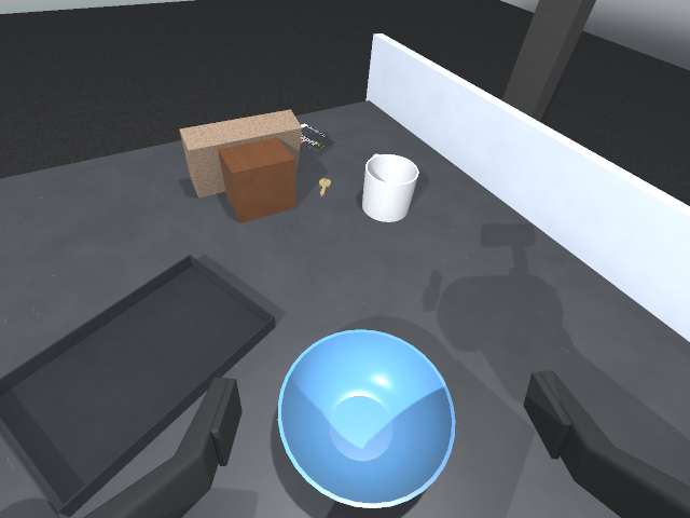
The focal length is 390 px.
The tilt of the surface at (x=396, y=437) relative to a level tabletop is 9°.
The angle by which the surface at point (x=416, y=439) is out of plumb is 46°.
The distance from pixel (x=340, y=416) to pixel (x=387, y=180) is 0.370 m.
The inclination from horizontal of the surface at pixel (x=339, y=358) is 57°.
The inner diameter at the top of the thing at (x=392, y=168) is 0.072 m.
